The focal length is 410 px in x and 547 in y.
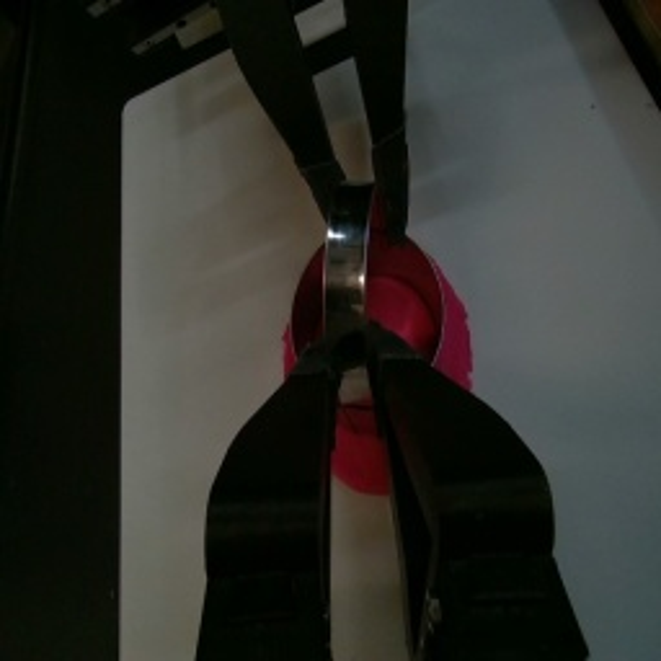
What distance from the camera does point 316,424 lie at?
9.6cm

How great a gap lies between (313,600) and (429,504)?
0.03 metres

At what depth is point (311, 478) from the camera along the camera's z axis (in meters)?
0.08

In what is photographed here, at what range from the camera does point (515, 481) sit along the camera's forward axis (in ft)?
0.24

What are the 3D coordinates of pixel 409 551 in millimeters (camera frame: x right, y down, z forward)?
(21, 43, 105)

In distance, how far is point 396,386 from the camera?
4.29 inches

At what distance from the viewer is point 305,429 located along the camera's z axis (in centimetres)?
9.4

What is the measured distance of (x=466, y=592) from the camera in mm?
68

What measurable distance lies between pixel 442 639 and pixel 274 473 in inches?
1.52

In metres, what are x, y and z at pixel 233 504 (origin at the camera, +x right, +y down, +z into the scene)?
(-0.017, 0.023, 0.072)

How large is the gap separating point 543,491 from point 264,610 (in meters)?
0.05

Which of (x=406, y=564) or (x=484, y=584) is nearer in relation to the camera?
(x=484, y=584)

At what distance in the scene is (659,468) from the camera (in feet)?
0.57

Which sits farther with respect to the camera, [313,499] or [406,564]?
[406,564]

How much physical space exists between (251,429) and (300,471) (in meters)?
0.02

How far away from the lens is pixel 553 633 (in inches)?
2.46

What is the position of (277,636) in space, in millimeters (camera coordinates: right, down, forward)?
(-8, 37, 64)

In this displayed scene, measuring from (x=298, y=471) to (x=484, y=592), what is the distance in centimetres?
3.6

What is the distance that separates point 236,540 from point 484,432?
0.05 metres

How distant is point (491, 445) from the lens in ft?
0.27
